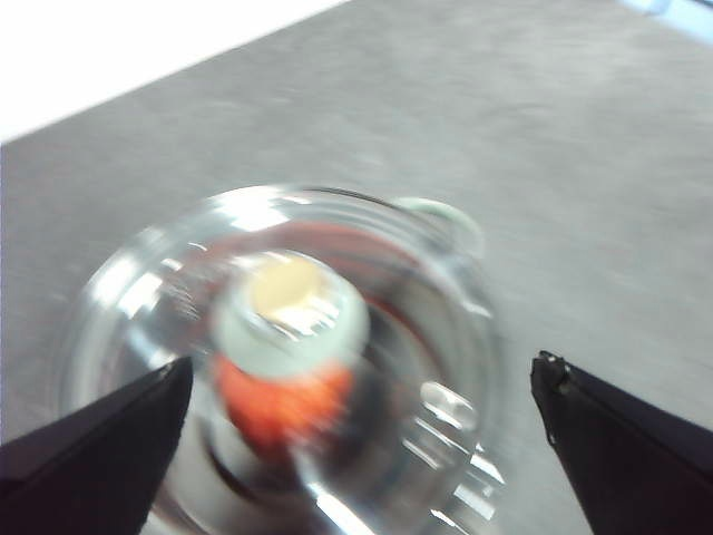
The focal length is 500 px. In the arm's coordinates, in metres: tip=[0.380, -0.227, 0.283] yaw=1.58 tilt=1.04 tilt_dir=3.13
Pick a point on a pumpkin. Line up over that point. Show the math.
Pumpkin: pixel (284, 405)
Spot straight below the gripper: below the image
Error right in the image: about -0.043 m
Error up in the image: about 0.060 m
Image right, in the arm's axes = (cos(yaw), sin(yaw)) = (cos(1.58), sin(1.58)) = (-0.009, 1.000)
Image up, in the arm's axes = (-sin(yaw), cos(yaw)) = (-1.000, -0.009)
Move = error right * image right + error up * image up = -0.043 * (-0.009, 1.000) + 0.060 * (-1.000, -0.009) = (-0.060, -0.044) m
Target = tip + move = (0.380, -0.227) + (-0.060, -0.044) = (0.320, -0.271) m
Distance to move = sqrt((-0.060)^2 + (-0.044)^2) = 0.074 m
Lined up already (within 0.02 m)? 0.074 >= 0.02, so no
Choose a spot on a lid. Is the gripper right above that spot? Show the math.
Lid: pixel (135, 290)
Spot straight below the gripper: below the image
Error right in the image: about -0.134 m
Error up in the image: about 0.119 m
Image right, in the arm's axes = (cos(yaw), sin(yaw)) = (cos(1.58), sin(1.58)) = (-0.009, 1.000)
Image up, in the arm's axes = (-sin(yaw), cos(yaw)) = (-1.000, -0.009)
Move = error right * image right + error up * image up = -0.134 * (-0.009, 1.000) + 0.119 * (-1.000, -0.009) = (-0.118, -0.135) m
Target = tip + move = (0.380, -0.227) + (-0.118, -0.135) = (0.262, -0.362) m
Distance to move = sqrt((-0.118)^2 + (-0.135)^2) = 0.179 m
Lined up (within 0.02 m)? 0.179 >= 0.02, so no
